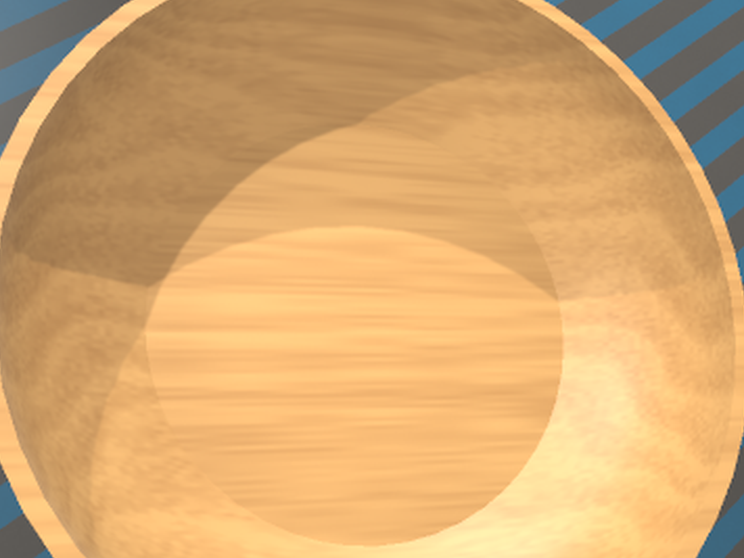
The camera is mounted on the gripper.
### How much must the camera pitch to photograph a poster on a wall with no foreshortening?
68 deg.

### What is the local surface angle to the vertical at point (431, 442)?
90 deg.

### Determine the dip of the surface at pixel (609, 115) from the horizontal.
72 deg.

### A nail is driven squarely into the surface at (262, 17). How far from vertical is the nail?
59 deg.

